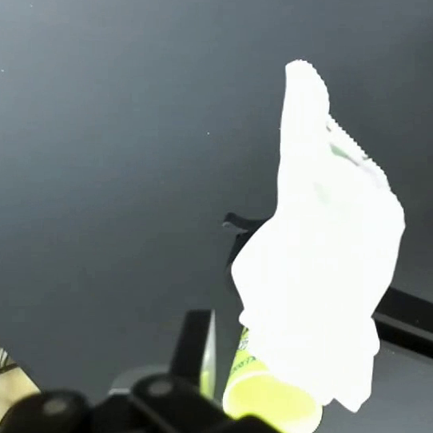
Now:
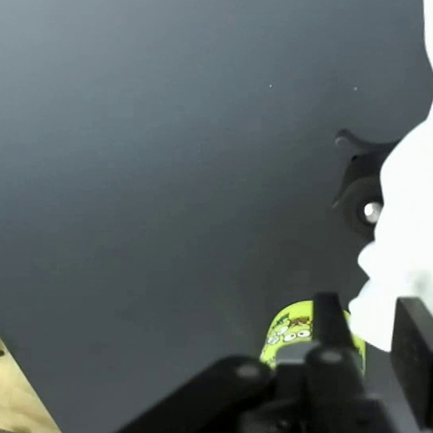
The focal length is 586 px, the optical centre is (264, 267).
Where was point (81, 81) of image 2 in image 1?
[49, 146]
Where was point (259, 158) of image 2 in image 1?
[209, 194]
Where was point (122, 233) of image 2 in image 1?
[105, 267]
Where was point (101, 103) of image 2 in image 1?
[69, 163]
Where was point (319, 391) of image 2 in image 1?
on the gripper
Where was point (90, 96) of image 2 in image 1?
[59, 158]
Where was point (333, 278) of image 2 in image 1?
hidden
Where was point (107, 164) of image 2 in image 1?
[82, 212]
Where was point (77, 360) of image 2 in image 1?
[85, 375]
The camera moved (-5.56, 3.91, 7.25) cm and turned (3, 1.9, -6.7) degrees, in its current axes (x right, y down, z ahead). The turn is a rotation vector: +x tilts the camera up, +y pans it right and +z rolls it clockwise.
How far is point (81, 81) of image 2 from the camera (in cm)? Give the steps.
Match in image 1: (49, 146)
Lens distortion: small
With the camera's turn undone = (49, 146) rotated by (-3, -1.9, 6.7) degrees = (43, 151)
Shift in y = 151 − 81 = 70 px
Pixels from centre = 151 − 267 = -116 px
Depth = (focal length × move down − pixels from centre × move ahead) / shift = (586 × 3.91 − (-116) × 7.25) / 70 = (2291.26 − (-841)) / 70 = 3132.26 / 70 = 44.7 cm
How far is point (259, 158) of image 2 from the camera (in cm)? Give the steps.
Match in image 1: (209, 194)
Lens distortion: small
With the camera's turn undone = (209, 194) rotated by (-3, -1.9, 6.7) degrees = (197, 218)
Shift in x = 197 − 259 = -62 px
Pixels from centre = 197 − 264 = -67 px
Depth = (focal length × move right − pixels from centre × move ahead) / shift = (586 × (-5.56) − (-67) × 7.25) / (-62) = (-3258.16 − (-485.75)) / (-62) = -2772.41 / (-62) = 44.7 cm
